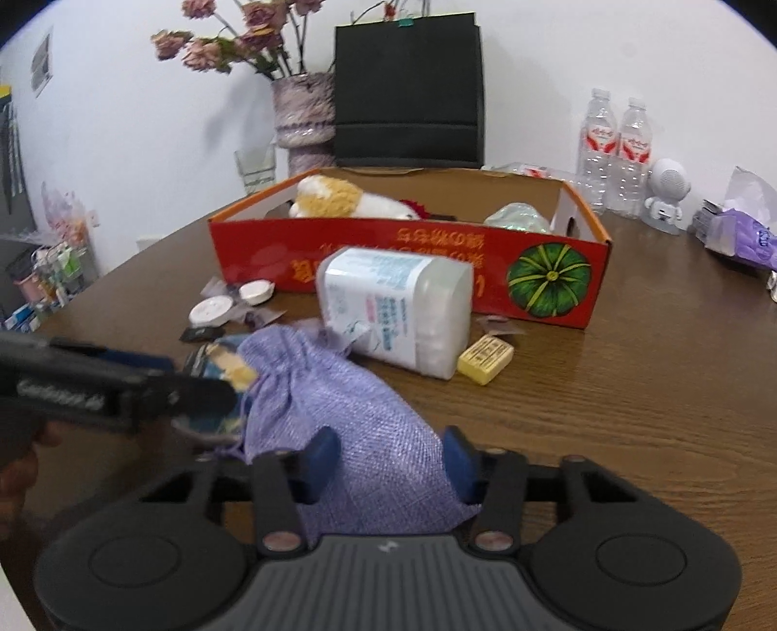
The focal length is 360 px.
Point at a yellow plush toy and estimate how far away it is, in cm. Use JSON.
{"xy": [340, 197], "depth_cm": 29.5}
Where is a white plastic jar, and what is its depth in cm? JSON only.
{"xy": [398, 311], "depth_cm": 19.3}
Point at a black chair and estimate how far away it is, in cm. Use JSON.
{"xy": [408, 92], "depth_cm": 48.7}
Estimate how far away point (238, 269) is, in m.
0.31
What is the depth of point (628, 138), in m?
0.44
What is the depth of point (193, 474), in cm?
7.6
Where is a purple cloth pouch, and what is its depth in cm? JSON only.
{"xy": [340, 403], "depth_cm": 15.4}
